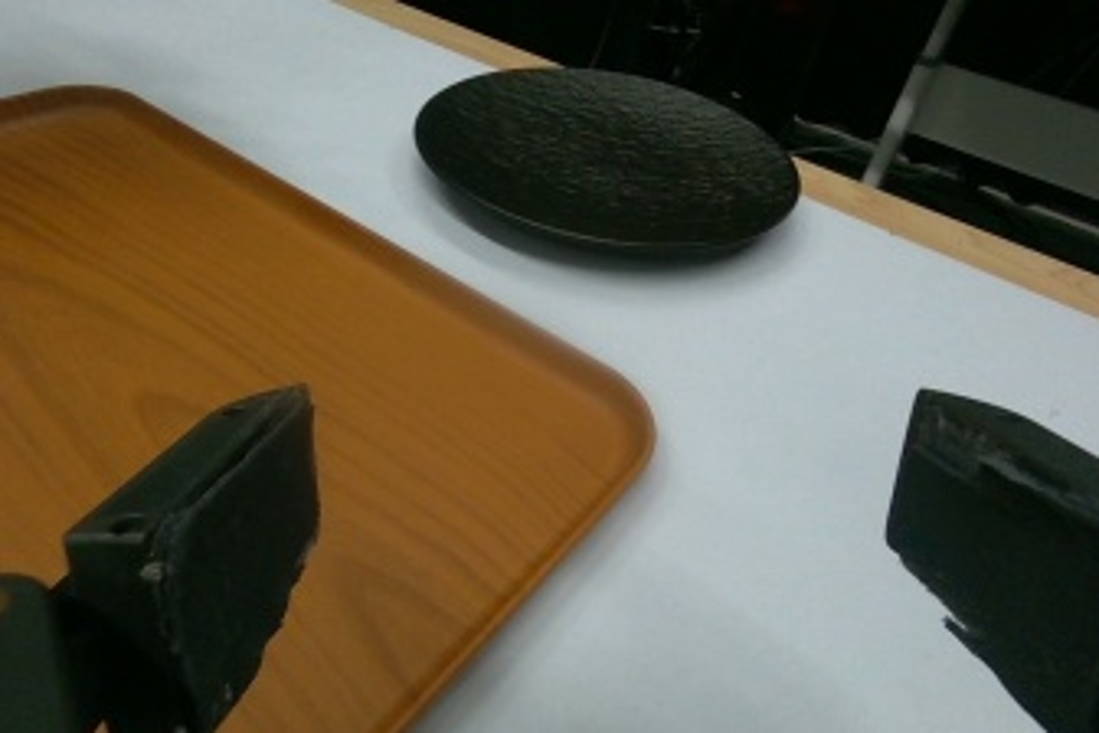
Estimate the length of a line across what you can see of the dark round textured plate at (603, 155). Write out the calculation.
Actual size ≈ 20.7 cm
Edge pixels: (415, 129), (796, 188)
Size in pixels = √((796 - 415)² + (188 - 129)²) = 386 px
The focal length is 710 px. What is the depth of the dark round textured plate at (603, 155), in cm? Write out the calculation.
Distance = focal length × actual size / size in pixels = 710 × 20.7 / 386 = 38.1 cm
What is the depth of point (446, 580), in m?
0.210
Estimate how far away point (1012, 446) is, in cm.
7.4
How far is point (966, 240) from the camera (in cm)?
44.8
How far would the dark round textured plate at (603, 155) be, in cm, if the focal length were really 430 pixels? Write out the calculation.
Distance = focal length × actual size / size in pixels = 430 × 20.7 / 386 = 23.1 cm
